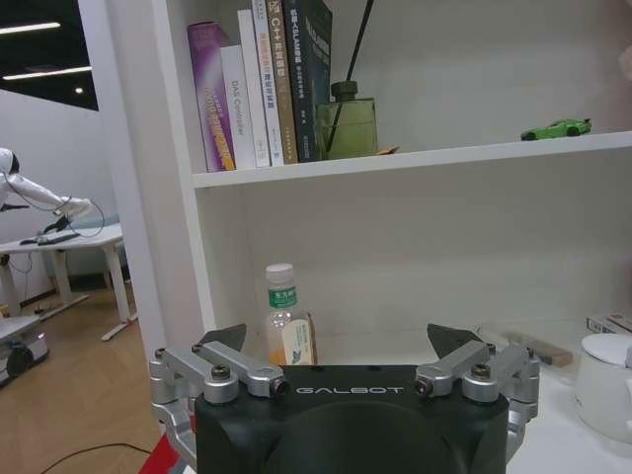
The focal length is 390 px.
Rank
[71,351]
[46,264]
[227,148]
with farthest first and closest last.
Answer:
[46,264] > [71,351] > [227,148]

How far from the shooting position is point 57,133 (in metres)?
4.34

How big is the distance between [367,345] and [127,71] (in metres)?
0.69

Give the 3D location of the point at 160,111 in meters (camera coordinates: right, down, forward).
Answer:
(-0.302, -0.254, 0.744)

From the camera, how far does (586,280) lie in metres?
0.74

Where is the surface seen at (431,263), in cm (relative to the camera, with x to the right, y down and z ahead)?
(22.1, 3.9, 75.7)

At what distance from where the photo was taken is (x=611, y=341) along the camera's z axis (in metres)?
0.47

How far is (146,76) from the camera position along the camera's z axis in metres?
0.73

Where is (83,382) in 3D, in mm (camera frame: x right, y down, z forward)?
(-1388, 827, 2289)

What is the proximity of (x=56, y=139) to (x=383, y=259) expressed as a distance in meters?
4.83

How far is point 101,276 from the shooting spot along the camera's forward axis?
433.4 centimetres

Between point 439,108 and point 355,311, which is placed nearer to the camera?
point 439,108

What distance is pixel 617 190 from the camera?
70.6 cm

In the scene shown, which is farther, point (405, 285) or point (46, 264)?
point (46, 264)

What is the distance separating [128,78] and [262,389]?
78.3 cm

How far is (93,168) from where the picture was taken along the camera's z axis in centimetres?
480.7

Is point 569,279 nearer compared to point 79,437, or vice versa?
point 569,279

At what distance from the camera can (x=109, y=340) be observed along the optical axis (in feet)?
9.43

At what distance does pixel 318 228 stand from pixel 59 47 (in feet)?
16.76

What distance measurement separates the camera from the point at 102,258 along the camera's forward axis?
422.1cm

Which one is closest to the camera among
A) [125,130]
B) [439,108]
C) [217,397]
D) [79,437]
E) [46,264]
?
[217,397]

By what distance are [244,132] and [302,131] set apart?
8.4 cm

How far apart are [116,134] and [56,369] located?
2.41 meters
